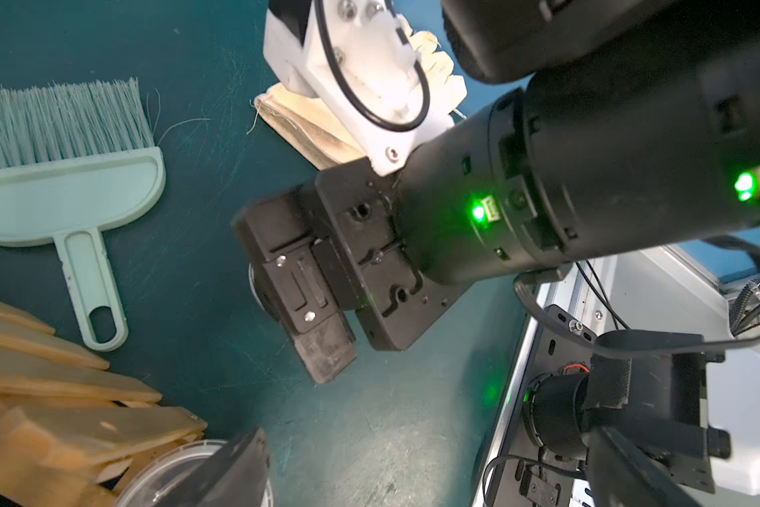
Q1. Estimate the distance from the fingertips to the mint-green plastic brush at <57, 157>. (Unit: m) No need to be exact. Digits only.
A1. 0.31

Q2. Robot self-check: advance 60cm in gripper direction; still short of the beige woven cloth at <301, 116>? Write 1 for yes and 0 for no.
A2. 0

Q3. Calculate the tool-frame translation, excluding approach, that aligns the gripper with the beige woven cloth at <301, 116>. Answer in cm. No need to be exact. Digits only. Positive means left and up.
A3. [+12, +5]

